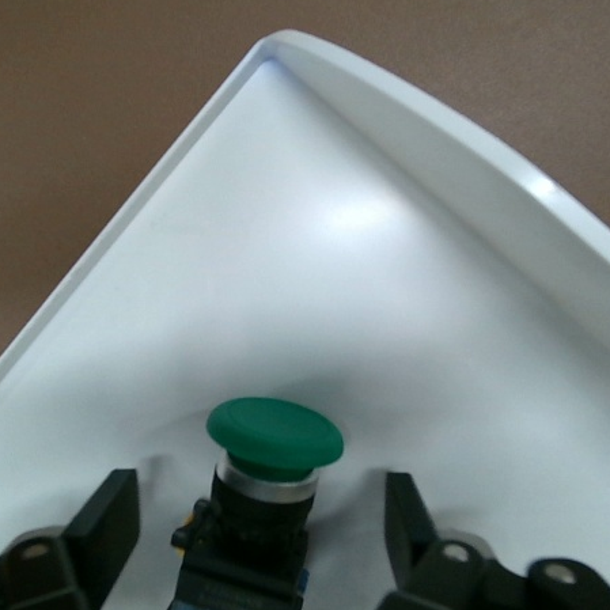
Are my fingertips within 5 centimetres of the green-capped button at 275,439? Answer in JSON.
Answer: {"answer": true}
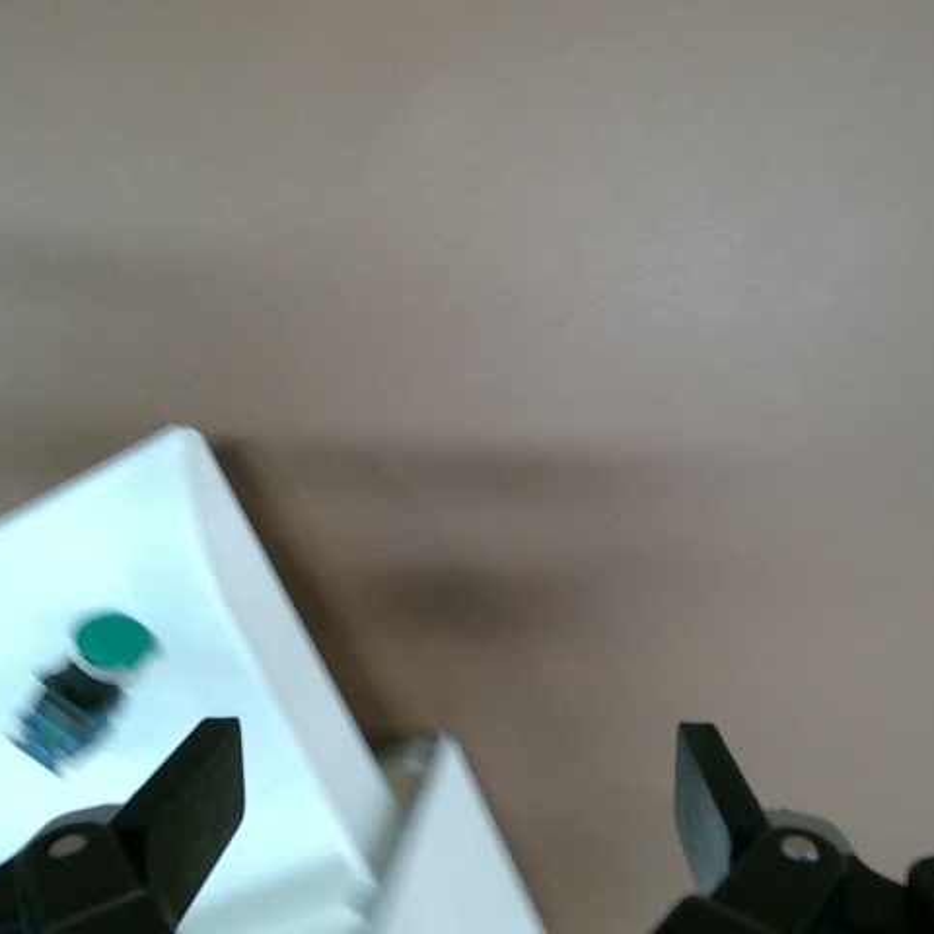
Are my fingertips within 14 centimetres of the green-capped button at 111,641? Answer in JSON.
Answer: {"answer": false}
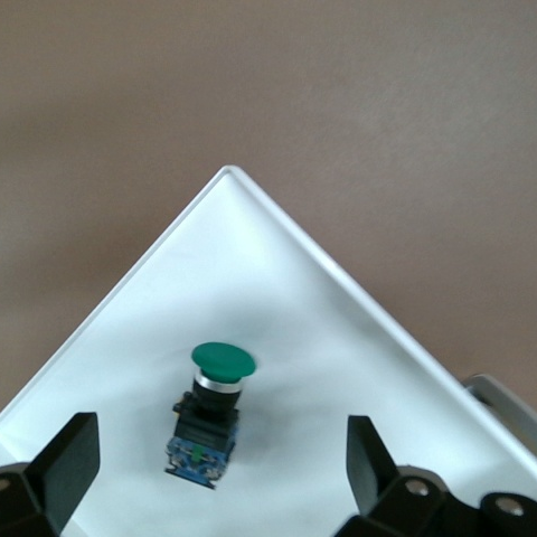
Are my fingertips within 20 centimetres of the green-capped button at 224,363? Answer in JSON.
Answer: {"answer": true}
